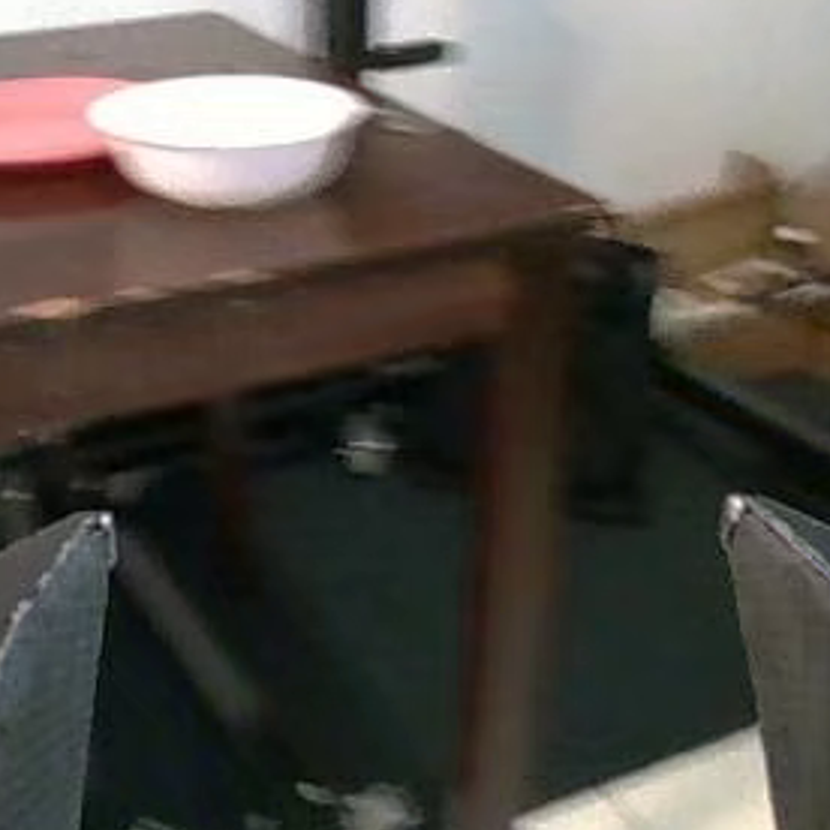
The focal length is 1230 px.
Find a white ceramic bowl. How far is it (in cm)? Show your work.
Location: (169, 157)
Endpoints: (106, 141), (350, 141)
Apparent span = 350 - 106 = 244 px
True span ~ 13.2 cm
Distance = focal length * true span / apparent span = 1230 * 13.2 / 244 = 66.5 cm
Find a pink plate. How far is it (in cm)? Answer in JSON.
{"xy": [1, 121], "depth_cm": 82.1}
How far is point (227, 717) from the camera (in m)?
1.022
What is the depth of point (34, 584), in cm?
9.3
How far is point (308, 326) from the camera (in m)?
0.613
